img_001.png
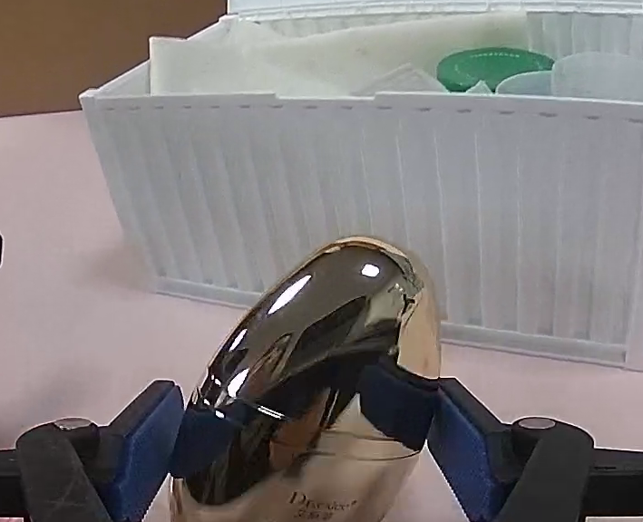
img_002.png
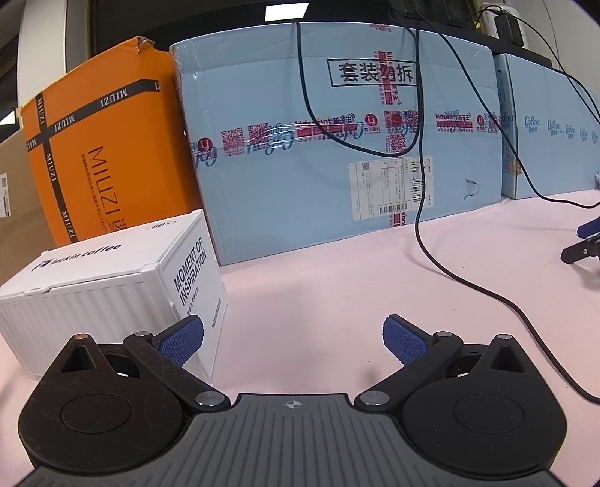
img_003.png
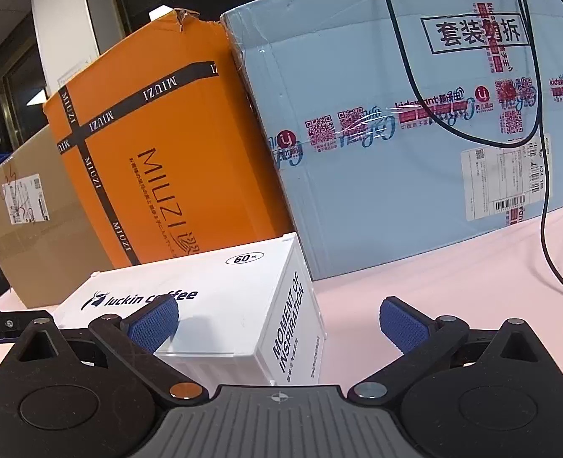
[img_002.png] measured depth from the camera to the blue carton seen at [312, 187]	32.7cm
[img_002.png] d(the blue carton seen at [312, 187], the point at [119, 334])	25.8cm
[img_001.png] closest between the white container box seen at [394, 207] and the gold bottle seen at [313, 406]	the gold bottle
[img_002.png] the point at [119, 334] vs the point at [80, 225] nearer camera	the point at [119, 334]
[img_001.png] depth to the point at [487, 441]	9.8cm
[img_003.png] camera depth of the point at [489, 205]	27.9cm
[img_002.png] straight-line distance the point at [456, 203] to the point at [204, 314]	38.2cm
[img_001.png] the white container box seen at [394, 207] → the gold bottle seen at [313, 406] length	10.9cm
